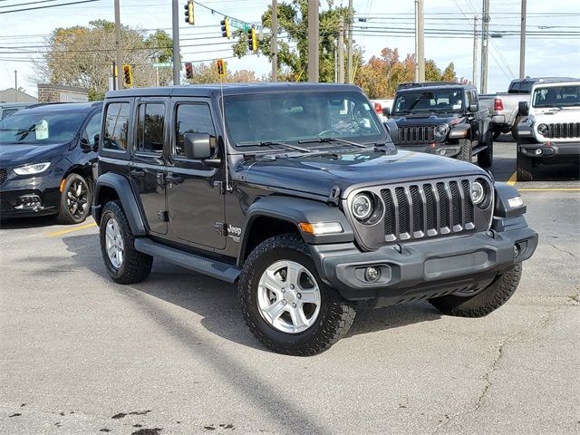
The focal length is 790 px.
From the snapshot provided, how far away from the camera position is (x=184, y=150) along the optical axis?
635cm

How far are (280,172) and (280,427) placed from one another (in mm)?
1979

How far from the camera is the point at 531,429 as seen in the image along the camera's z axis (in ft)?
13.6

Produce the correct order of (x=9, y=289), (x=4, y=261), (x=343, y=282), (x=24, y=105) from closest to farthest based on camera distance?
1. (x=343, y=282)
2. (x=9, y=289)
3. (x=4, y=261)
4. (x=24, y=105)

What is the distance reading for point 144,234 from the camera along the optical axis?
7.44 meters

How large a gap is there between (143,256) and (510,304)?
11.4ft

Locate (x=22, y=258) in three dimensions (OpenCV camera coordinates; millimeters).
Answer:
(-3210, 494, 9445)

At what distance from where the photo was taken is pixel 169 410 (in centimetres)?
456

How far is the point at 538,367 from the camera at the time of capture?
5.08 m

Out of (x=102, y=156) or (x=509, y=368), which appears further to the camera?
(x=102, y=156)

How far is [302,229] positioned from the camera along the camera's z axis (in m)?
5.07

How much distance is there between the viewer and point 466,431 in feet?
13.5

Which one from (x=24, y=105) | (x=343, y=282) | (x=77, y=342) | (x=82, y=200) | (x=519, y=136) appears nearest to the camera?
(x=343, y=282)

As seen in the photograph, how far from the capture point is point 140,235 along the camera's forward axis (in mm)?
7441

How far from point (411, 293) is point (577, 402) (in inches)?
48.1

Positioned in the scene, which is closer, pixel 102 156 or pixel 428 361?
pixel 428 361

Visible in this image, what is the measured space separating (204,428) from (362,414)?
88 cm

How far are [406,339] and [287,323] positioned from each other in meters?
0.92

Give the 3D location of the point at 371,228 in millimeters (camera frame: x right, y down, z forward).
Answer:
(527, 74, 5117)

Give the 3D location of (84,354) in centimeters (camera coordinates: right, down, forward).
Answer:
(-147, 98, 564)

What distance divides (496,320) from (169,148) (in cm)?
313

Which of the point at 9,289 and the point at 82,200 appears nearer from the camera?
the point at 9,289

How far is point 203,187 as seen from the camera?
21.0 feet
